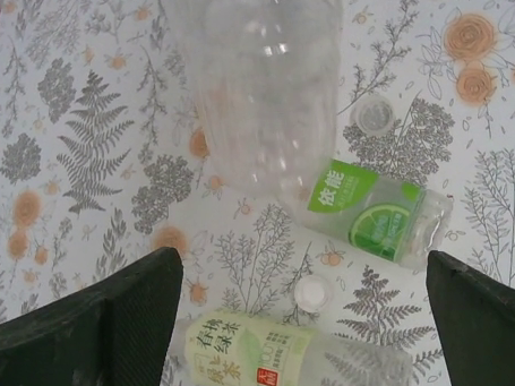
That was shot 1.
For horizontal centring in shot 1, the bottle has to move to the left.
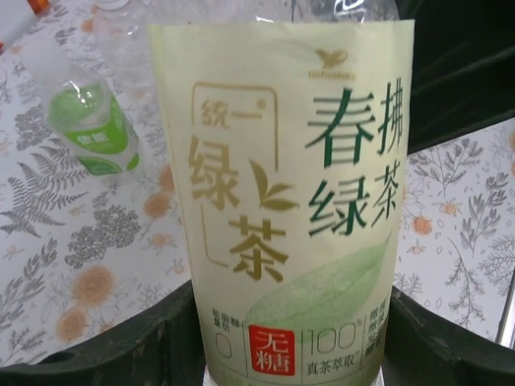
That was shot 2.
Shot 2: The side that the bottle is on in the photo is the left.
